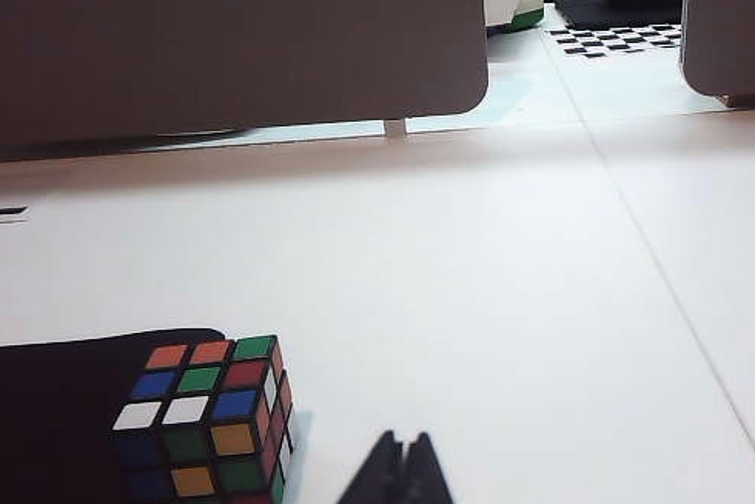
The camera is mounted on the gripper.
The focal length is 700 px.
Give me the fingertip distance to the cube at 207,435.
The fingertips are 21.5 cm from the cube at 207,435.
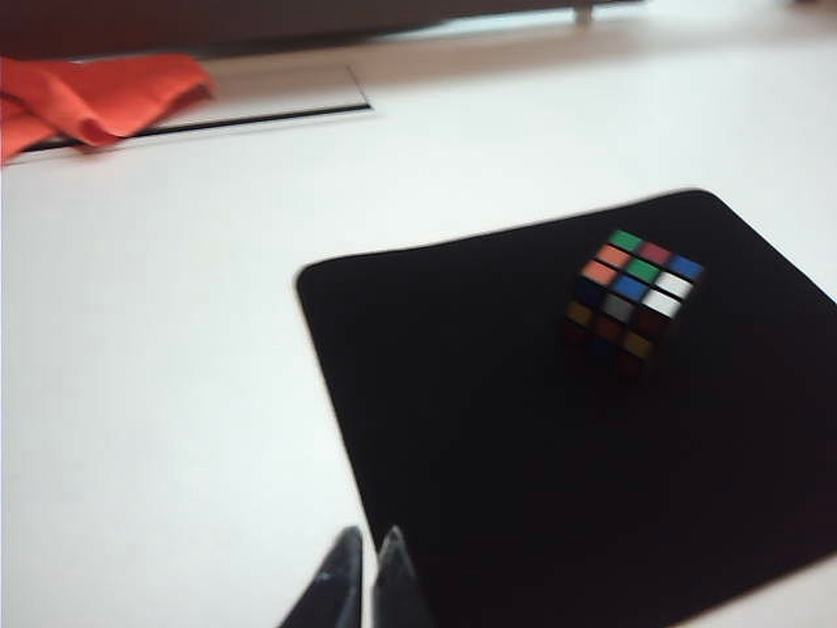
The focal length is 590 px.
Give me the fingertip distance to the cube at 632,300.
The fingertips are 27.7 cm from the cube at 632,300.
